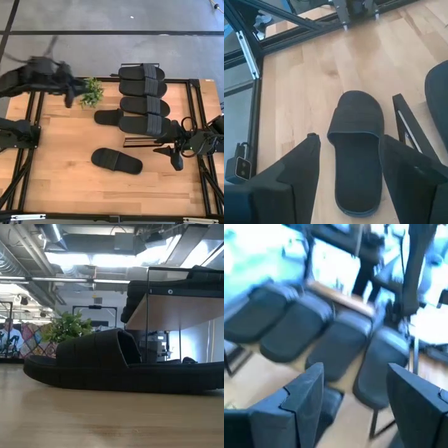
> From the tips of the fingers, how far forward along the approach axis is the loose slide @ [354, 149] (cm)? Digits only.
24
> vertical offset, wrist-cam image, gripper line to the loose slide @ [354, 149]
Give it in cm. Digits only. Count down as positive.
+15
> Determine the left-right offset of the loose slide @ [354, 149] from the fingertips. Give it in cm. Digits only. Use signs: + is left.
-3
